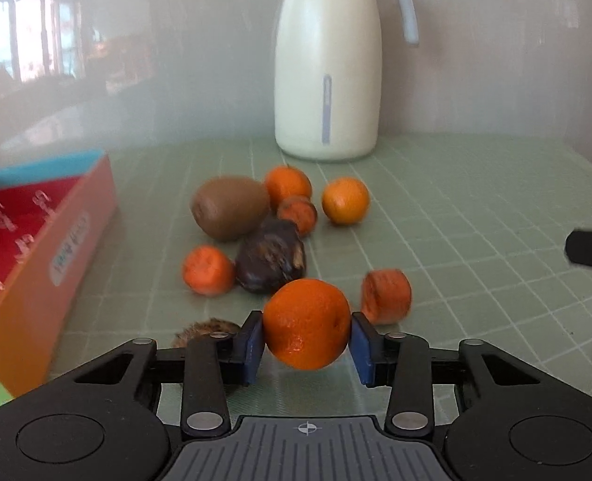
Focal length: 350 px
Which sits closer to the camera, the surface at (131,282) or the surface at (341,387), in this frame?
The surface at (341,387)
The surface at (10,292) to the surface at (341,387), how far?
17 cm
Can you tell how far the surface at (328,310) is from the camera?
13 cm
